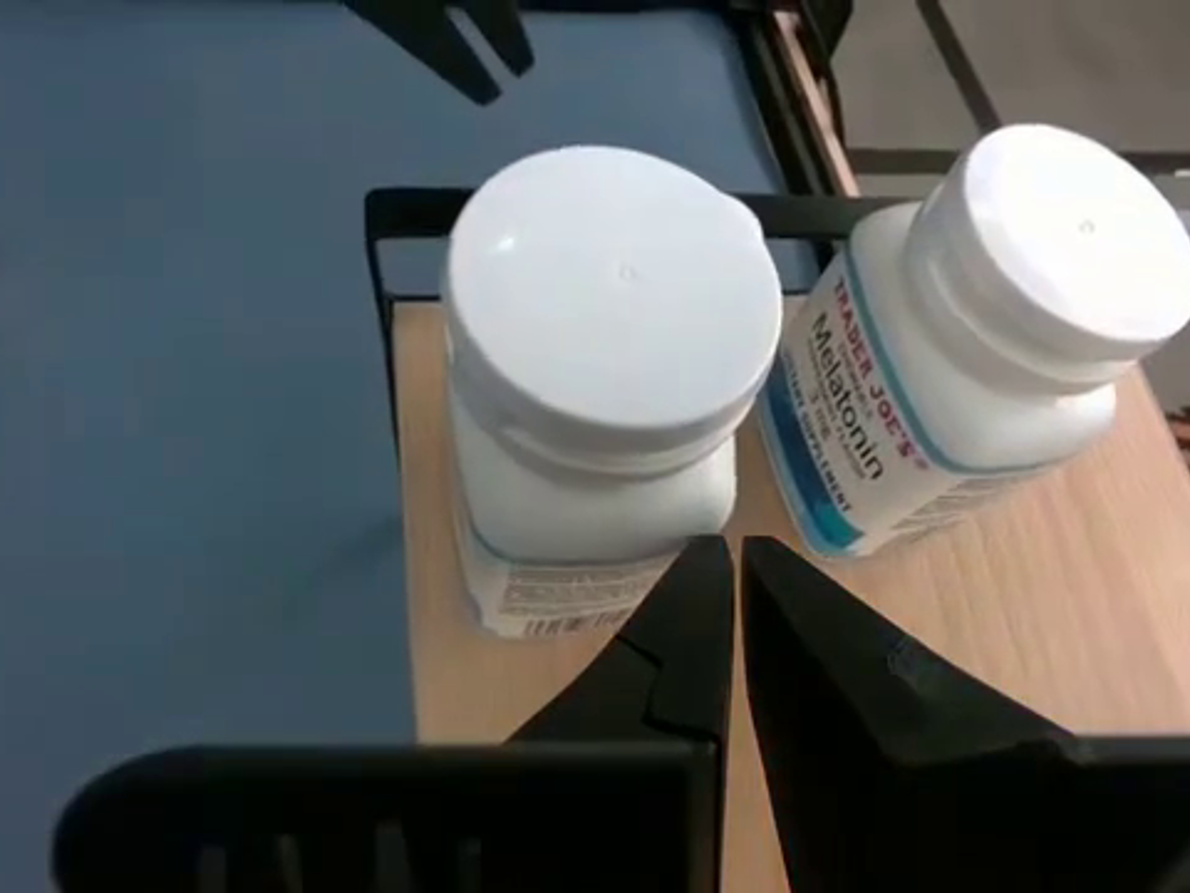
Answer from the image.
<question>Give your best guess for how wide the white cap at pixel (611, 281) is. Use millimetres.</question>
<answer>37 millimetres</answer>
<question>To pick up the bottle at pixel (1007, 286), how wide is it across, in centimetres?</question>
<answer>5.0 centimetres</answer>
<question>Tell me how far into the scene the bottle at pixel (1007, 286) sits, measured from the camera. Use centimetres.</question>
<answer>10.9 centimetres</answer>
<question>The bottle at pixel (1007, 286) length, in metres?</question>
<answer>0.086 metres</answer>
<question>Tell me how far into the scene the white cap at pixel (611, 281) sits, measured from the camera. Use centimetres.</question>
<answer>9.0 centimetres</answer>
